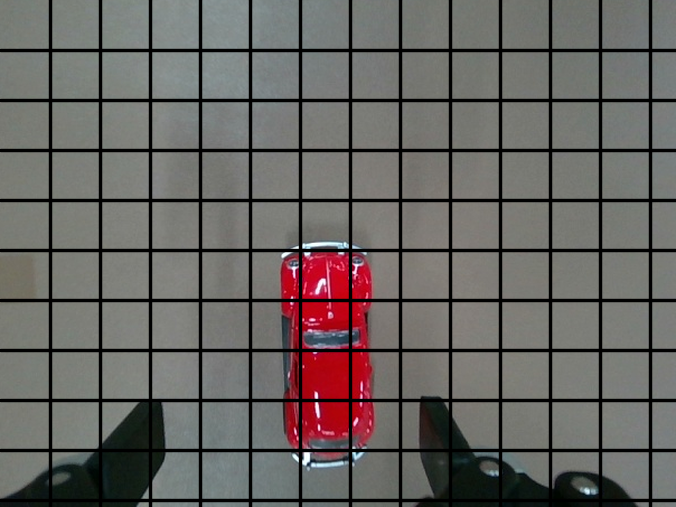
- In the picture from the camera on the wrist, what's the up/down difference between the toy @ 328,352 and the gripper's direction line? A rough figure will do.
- I'd say 1 cm up.
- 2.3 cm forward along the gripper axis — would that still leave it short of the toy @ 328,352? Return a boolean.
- true
